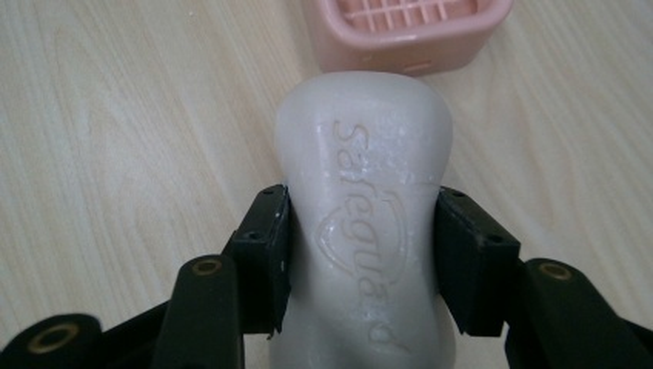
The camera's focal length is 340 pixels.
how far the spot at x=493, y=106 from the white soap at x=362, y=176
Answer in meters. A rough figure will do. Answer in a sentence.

My estimate is 0.13 m.

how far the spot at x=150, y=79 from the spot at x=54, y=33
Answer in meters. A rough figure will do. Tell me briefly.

Straight line: 0.05 m.

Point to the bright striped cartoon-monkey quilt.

I can't spot any bright striped cartoon-monkey quilt.

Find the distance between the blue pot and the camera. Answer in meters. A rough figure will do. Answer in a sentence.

This photo doesn't show any blue pot.

